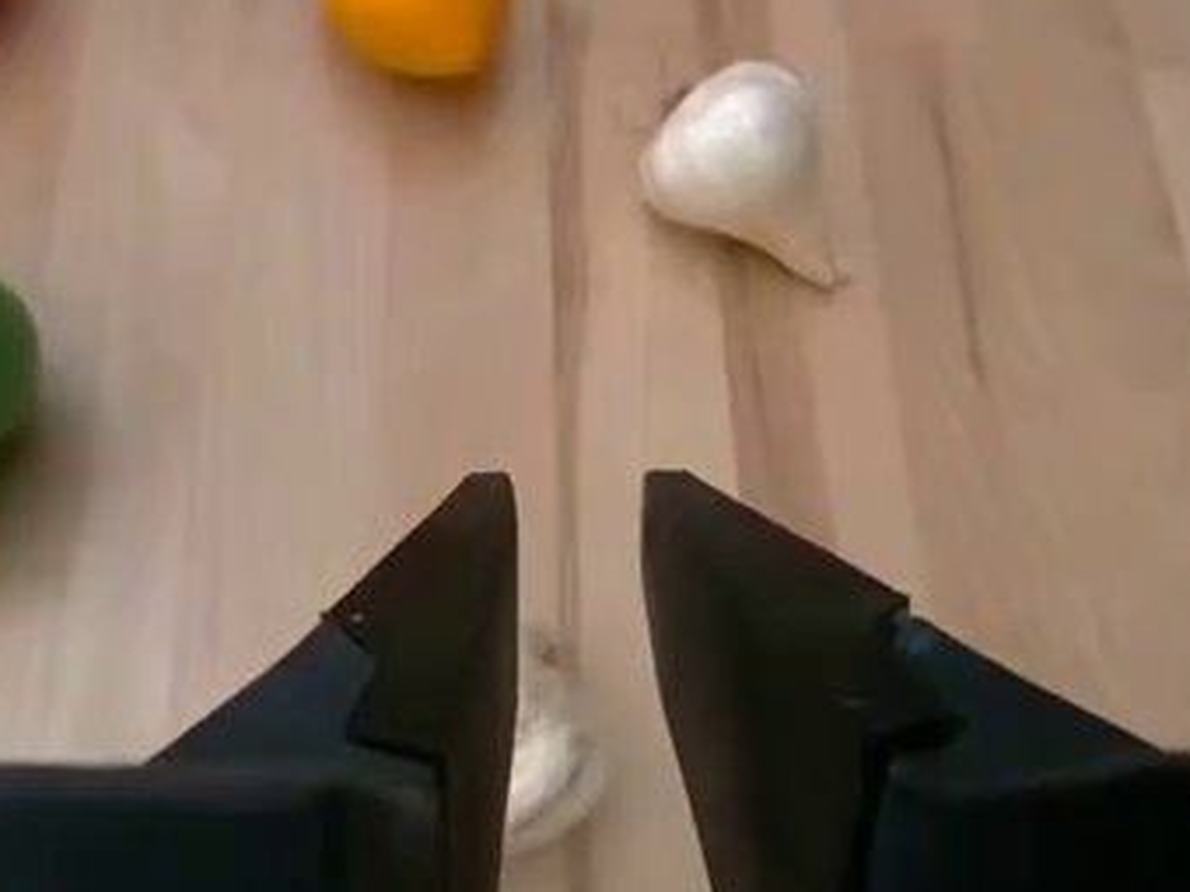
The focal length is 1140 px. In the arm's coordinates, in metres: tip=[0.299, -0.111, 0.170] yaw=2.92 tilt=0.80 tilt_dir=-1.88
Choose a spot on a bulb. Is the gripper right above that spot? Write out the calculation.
Bulb: at (551, 750)
Going straight down, the gripper lands at: (442, 745)
Error right in the picture ~ 0.024 m
Error up in the picture ~ -0.002 m
Picture right, in the arm's axes = (cos(yaw), sin(yaw)) = (cos(2.92), sin(2.92)) = (-0.976, 0.220)
Picture up, in the arm's axes = (-sin(yaw), cos(yaw)) = (-0.220, -0.976)
Move = error right * picture right + error up * picture up = 0.024 * (-0.976, 0.220) + (-0.002) * (-0.220, -0.976) = (-0.023, 0.007) m
Target = tip + move = (0.299, -0.111) + (-0.023, 0.007) = (0.276, -0.104) m
Distance to move = sqrt((-0.023)**2 + 0.007**2) = 0.024 m
Lined up (within 0.02 m)? 0.024 >= 0.02, so no
